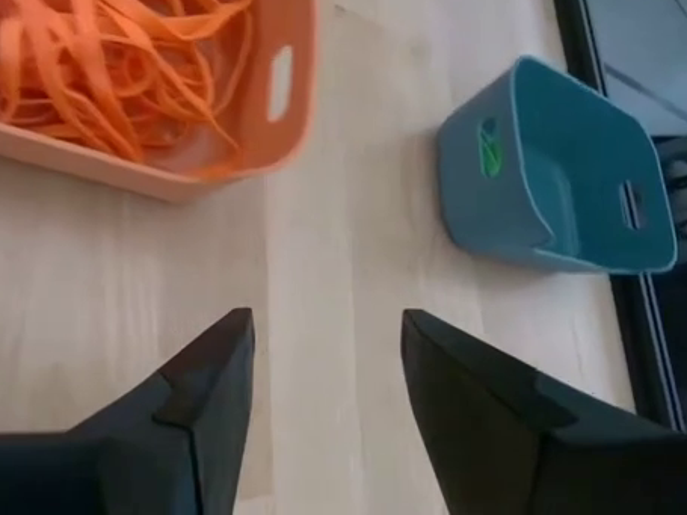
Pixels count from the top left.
side offset from the jaws to the orange basket seen at x=266, y=115 ... left by 0.016 meters
the teal basket seen at x=551, y=181 forward offset from fingertips along the tool axis ... 0.245 meters
lateral move to align with the teal basket seen at x=551, y=181 ... right by 0.181 meters
the orange basket seen at x=266, y=115 depth along approach from the jaw tips ... 0.096 meters
